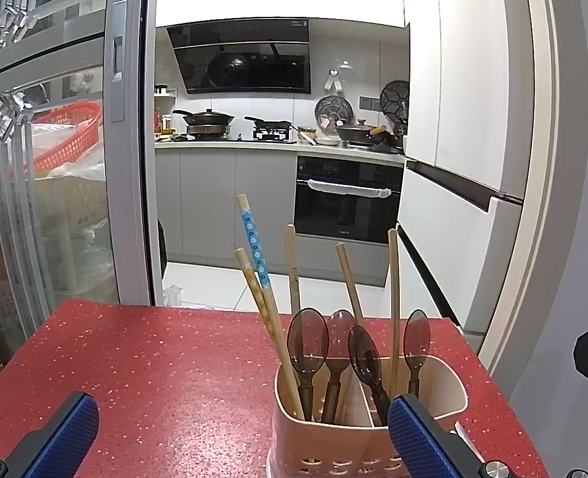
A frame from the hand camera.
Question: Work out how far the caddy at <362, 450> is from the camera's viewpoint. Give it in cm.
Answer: 22

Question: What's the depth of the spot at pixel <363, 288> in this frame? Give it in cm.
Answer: 205

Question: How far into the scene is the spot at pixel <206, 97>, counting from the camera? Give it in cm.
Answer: 232

